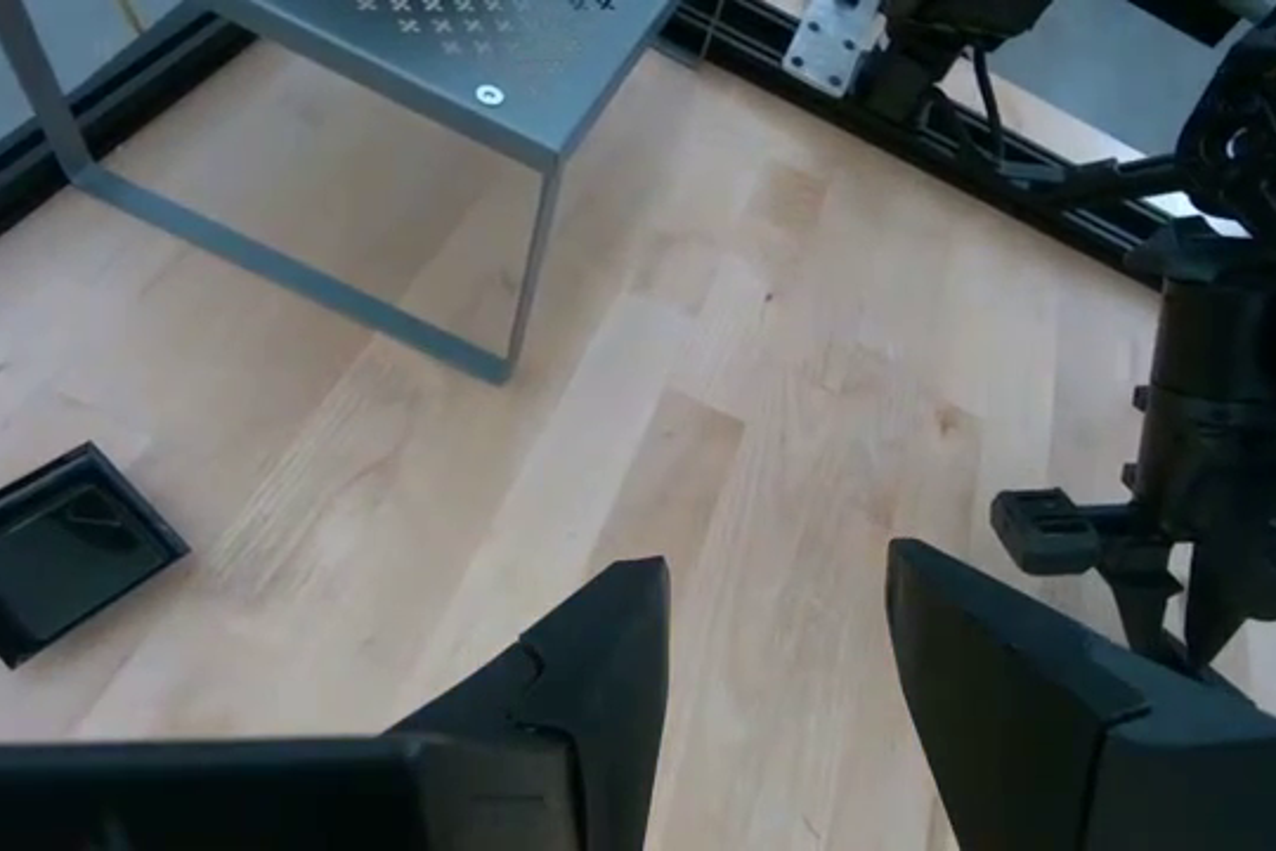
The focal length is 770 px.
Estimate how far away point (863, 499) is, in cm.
41.5
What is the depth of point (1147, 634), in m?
0.350
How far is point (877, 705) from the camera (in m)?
0.360
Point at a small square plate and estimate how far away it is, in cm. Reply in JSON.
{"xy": [62, 542], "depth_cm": 28.3}
